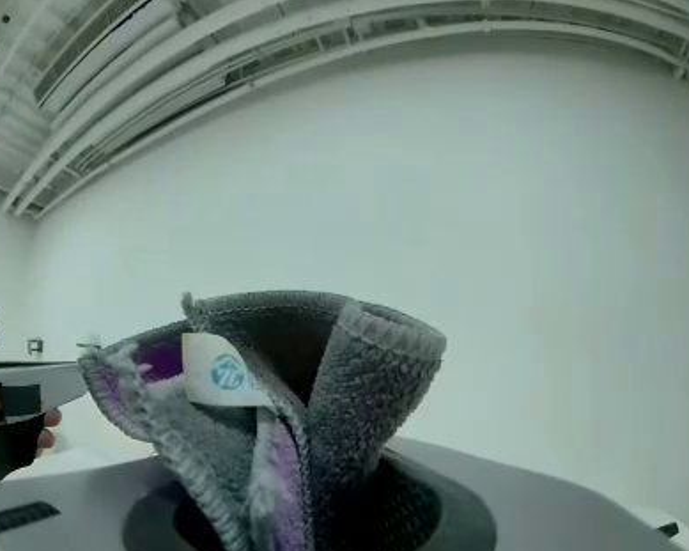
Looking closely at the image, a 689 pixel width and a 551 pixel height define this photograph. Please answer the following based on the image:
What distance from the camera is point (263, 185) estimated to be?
1196 millimetres

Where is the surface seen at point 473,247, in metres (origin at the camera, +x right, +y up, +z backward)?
(0.442, 0.101, -0.881)

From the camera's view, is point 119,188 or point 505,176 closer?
point 505,176

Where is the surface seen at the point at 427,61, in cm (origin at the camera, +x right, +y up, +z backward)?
(44.1, 109.5, -116.8)

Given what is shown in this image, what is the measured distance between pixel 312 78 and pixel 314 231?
946 mm

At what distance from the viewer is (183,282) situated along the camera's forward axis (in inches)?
46.79

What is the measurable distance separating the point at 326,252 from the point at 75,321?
6.543 feet

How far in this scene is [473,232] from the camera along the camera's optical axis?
35.23 inches

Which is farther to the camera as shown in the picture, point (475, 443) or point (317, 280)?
point (317, 280)

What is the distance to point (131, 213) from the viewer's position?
4.756 ft

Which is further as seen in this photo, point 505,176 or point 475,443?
point 505,176

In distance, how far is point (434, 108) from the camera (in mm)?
1079

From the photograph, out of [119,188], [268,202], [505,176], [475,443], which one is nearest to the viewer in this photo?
[475,443]

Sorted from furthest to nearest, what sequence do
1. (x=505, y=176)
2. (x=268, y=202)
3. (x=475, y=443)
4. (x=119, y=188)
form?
(x=119, y=188), (x=268, y=202), (x=505, y=176), (x=475, y=443)

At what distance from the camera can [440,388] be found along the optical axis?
770 millimetres

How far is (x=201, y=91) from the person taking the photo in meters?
1.325

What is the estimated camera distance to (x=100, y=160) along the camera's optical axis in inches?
62.67

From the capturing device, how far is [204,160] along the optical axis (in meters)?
1.359

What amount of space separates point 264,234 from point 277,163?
14.42 inches

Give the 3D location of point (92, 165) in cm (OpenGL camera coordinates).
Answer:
(-206.1, 98.4, -161.4)

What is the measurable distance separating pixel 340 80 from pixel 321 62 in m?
0.140

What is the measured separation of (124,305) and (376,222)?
1.490 meters

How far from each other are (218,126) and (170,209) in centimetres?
57.5
